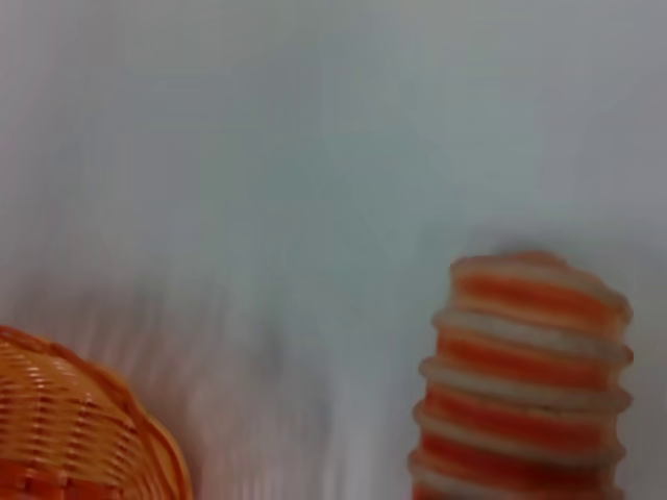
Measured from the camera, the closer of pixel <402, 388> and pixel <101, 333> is pixel <402, 388>.
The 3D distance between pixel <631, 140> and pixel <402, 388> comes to 119 millimeters.
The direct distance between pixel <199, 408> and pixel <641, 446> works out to 166 millimeters.
